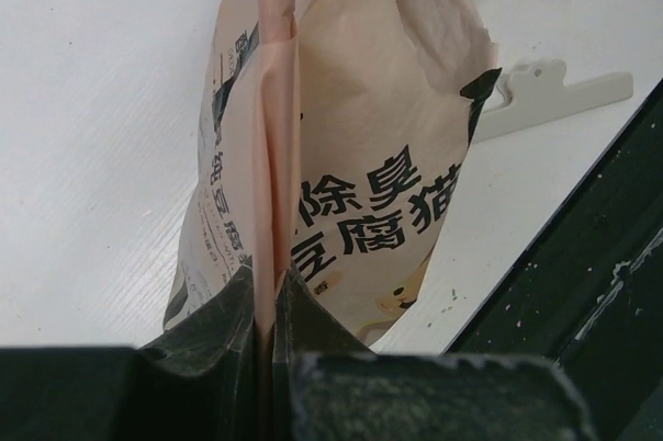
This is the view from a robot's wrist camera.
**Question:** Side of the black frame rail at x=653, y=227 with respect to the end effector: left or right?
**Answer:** right

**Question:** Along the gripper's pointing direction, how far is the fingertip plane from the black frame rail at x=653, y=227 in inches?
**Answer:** 5.4

